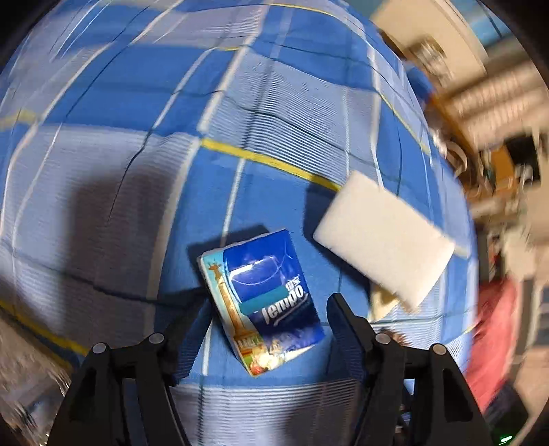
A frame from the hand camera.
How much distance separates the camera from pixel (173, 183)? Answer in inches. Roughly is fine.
5 in or so.
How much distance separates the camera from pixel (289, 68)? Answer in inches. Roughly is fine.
7 in or so.
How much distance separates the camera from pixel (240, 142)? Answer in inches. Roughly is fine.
6 in or so.
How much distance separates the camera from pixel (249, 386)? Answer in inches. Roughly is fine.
5 in or so.
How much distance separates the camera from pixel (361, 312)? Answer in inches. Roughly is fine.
6 in or so.
